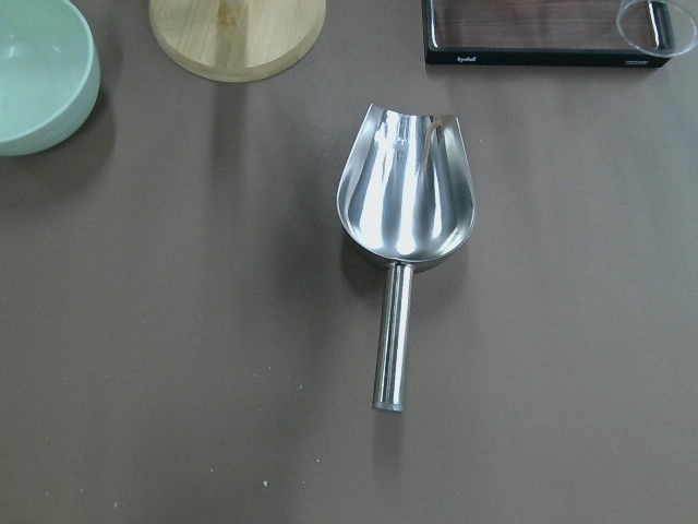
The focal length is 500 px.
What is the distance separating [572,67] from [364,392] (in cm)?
32.2

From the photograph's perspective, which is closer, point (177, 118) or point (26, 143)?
point (26, 143)

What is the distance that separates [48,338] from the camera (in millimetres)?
352

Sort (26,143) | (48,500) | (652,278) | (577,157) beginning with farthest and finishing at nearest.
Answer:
(577,157)
(652,278)
(26,143)
(48,500)

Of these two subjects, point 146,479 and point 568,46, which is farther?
point 568,46

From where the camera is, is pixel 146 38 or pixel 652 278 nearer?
pixel 652 278

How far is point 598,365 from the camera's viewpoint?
358 millimetres

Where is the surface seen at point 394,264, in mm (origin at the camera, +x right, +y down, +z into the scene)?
(29, 3, 329)

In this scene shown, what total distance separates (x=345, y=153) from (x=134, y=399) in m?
0.236

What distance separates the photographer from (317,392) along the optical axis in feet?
1.140

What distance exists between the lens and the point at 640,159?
1.328ft

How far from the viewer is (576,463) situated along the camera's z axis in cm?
33.9

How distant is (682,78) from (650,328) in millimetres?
224

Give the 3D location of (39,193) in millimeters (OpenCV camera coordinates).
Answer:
(-236, -51, 383)

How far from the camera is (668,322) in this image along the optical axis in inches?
14.47

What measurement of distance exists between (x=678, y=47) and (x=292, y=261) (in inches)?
14.33

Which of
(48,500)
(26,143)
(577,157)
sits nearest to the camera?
(48,500)

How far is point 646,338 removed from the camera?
0.364 metres

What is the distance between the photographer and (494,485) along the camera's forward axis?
33.4 cm

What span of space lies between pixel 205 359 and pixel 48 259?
0.459 feet

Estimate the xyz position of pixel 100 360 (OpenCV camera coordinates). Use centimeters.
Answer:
(-17.3, 7.0, 34.9)

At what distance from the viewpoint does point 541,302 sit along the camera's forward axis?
14.55 inches

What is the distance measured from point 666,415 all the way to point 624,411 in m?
0.030
